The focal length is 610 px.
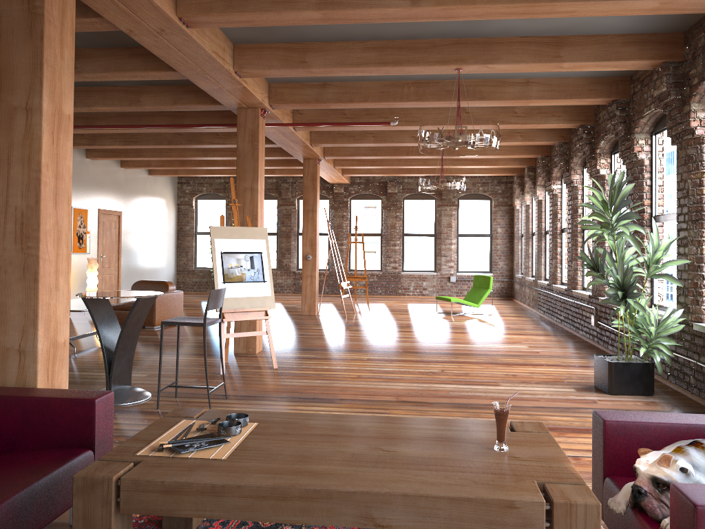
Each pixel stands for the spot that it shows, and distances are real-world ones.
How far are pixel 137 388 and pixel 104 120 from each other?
544 centimetres

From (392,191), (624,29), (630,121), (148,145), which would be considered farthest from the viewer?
(392,191)

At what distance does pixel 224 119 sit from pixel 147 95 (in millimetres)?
1558

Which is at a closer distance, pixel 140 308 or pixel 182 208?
pixel 140 308

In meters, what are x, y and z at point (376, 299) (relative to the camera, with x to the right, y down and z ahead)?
(0.63, 1.64, 15.71)

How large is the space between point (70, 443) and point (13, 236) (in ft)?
3.73

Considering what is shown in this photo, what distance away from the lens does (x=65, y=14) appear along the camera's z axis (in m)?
3.46

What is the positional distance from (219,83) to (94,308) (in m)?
2.70

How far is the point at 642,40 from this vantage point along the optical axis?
226 inches

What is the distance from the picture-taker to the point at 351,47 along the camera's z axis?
605 cm

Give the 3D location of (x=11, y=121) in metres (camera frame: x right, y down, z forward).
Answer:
(-1.83, -0.62, 3.27)

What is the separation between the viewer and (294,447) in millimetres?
2407

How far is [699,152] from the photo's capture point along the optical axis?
5.60 metres

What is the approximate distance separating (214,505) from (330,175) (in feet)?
42.8

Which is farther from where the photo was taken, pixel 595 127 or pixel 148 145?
pixel 148 145

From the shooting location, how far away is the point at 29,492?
2453 millimetres

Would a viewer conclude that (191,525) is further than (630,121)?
No

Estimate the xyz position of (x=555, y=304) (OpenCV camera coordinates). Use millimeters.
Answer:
(3726, 1245, 11206)

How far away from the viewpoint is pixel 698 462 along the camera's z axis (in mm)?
2204

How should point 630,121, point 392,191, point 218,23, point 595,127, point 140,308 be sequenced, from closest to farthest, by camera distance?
point 218,23
point 140,308
point 630,121
point 595,127
point 392,191

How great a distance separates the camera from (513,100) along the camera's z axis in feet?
24.1

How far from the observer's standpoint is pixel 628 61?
18.9ft

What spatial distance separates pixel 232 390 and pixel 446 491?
3.99 metres
